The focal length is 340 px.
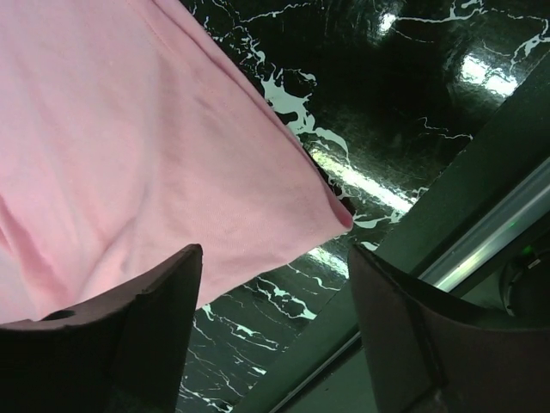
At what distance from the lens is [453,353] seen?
6.0cm

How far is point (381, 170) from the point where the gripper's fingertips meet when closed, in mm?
80

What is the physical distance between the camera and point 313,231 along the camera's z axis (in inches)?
8.62

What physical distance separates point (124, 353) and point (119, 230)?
231 millimetres

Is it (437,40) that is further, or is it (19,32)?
(19,32)

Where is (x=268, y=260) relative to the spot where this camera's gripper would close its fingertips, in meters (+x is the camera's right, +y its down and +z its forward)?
(-0.005, 0.017, 0.096)

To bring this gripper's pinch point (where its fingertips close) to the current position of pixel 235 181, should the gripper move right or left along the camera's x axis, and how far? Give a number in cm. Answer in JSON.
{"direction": "left", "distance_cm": 2.6}

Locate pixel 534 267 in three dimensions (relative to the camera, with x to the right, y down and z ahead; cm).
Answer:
(12.7, 2.8, 16.5)

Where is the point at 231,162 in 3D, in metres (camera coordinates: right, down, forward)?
(-0.030, -0.030, 0.212)

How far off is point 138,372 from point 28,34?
0.769 feet

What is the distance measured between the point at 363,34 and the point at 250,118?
7.3cm

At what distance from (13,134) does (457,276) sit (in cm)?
33.7

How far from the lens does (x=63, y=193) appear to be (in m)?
0.28

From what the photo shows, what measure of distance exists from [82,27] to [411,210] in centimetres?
22.0

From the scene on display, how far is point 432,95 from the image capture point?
0.16 metres

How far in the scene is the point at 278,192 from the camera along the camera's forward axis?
0.21 metres

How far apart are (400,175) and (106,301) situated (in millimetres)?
153

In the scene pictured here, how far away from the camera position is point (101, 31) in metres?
0.19

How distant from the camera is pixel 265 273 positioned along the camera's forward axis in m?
0.25

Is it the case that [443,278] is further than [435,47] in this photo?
Yes

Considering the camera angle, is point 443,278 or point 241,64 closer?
point 241,64

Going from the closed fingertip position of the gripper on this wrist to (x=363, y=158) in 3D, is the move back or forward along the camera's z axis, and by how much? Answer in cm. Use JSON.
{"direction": "forward", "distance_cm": 3.5}

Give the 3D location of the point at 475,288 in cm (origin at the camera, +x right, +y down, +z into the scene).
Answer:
(11.4, 4.5, 19.3)

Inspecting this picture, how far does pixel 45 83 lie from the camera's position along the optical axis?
227 mm

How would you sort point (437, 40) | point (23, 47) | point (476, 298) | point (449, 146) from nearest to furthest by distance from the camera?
point (437, 40), point (449, 146), point (476, 298), point (23, 47)

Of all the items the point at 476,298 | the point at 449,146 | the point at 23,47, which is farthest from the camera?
the point at 23,47

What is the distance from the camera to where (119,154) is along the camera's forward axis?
23.8 cm
